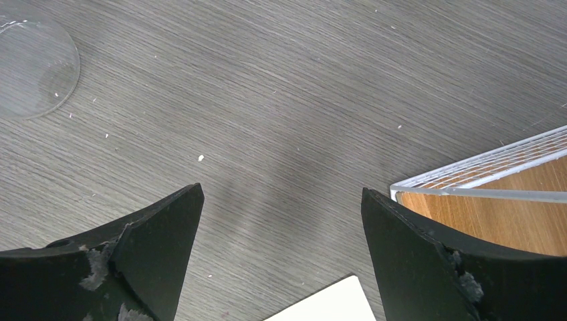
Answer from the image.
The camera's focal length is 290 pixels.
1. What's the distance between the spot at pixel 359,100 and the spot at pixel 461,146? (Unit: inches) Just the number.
3.9
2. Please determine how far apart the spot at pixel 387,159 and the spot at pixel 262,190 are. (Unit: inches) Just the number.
4.4
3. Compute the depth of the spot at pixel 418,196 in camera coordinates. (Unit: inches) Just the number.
9.2
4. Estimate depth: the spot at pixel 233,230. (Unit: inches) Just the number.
9.4
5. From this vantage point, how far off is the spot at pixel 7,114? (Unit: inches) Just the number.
9.4
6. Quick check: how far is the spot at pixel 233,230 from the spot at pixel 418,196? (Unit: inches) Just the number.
6.1
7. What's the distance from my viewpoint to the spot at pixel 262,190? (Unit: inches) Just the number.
9.6
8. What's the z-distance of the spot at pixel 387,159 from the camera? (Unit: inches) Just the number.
9.9
